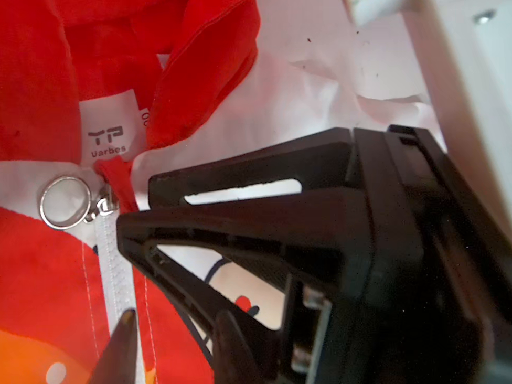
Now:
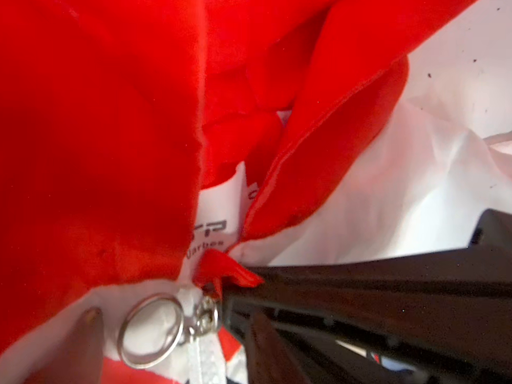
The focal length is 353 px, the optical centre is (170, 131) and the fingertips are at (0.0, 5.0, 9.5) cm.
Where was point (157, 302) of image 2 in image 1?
[69, 180]
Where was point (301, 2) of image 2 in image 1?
out of view
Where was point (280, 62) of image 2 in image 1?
[160, 20]
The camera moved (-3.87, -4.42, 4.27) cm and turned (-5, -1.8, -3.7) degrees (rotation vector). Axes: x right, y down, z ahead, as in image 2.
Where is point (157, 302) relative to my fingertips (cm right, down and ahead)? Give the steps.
Match in image 1: (69, 180)
Lens distortion: small
Without the rotation = (69, 180) rotated by (5, 1.8, 3.7) degrees = (80, 142)
Disparity in y = 142 - 302 = -160 px
Pixels from centre = 142 - 131 = 11 px
Depth = (focal length × move down - pixels from centre × move ahead) / disparity = (353 × (-4.42) - 11 × 4.27) / (-160) = (-1560.26 - 46.97) / (-160) = -1607.23 / (-160) = 10.0 cm
Right of the camera ≈ -0.4 cm
Down from the camera ≈ 4.6 cm
From the fingertips = (right, down, depth) - fingertips = (-0.4, 4.6, 10.0) - (0.0, 5.0, 9.5) = (-0.4, -0.4, 0.5) cm
Between the fingers? maybe
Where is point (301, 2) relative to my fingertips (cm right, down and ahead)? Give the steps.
Match in image 1: out of view, so can't triangulate
Depth ≈ 11.9 cm
Right of the camera ≈ 4.4 cm
Down from the camera ≈ -4.1 cm
From the fingertips = (right, down, depth) - fingertips = (4.4, -4.1, 11.9) - (0.0, 5.0, 9.5) = (4.4, -9.1, 2.4) cm
Between the fingers? no
